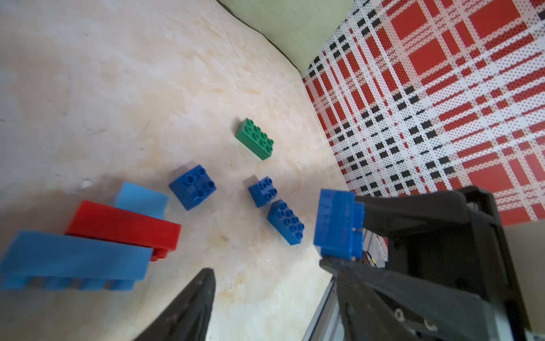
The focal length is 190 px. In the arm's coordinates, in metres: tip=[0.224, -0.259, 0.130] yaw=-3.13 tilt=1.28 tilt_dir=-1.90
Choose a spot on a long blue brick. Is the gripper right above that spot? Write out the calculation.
Long blue brick: at (285, 223)
Where the gripper would land: (167, 297)
Error right in the picture ≈ 0.131 m
Error up in the picture ≈ 0.094 m
Picture right, in the arm's axes = (cos(yaw), sin(yaw)) = (cos(-3.13), sin(-3.13)) = (-1.000, -0.012)
Picture up, in the arm's axes = (-sin(yaw), cos(yaw)) = (0.012, -1.000)
Move = error right × picture right + error up × picture up = 0.131 × (-1.000, -0.012) + 0.094 × (0.012, -1.000) = (-0.130, -0.096) m
Target = tip + move = (0.224, -0.259) + (-0.130, -0.096) = (0.094, -0.355) m
Distance to move = √((-0.130)² + (-0.096)²) = 0.162 m
Lined up (within 0.02 m)? 0.162 ≥ 0.02, so no
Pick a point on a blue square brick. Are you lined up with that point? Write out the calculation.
Blue square brick: at (337, 224)
Where the gripper would land: (167, 297)
Error right in the picture ≈ 0.018 m
Error up in the picture ≈ 0.023 m
Picture right, in the arm's axes = (cos(yaw), sin(yaw)) = (cos(-3.13), sin(-3.13)) = (-1.000, -0.012)
Picture up, in the arm's axes = (-sin(yaw), cos(yaw)) = (0.012, -1.000)
Move = error right × picture right + error up × picture up = 0.018 × (-1.000, -0.012) + 0.023 × (0.012, -1.000) = (-0.018, -0.023) m
Target = tip + move = (0.224, -0.259) + (-0.018, -0.023) = (0.206, -0.282) m
Distance to move = √((-0.018)² + (-0.023)²) = 0.029 m
Lined up (within 0.02 m)? 0.029 ≥ 0.02, so no
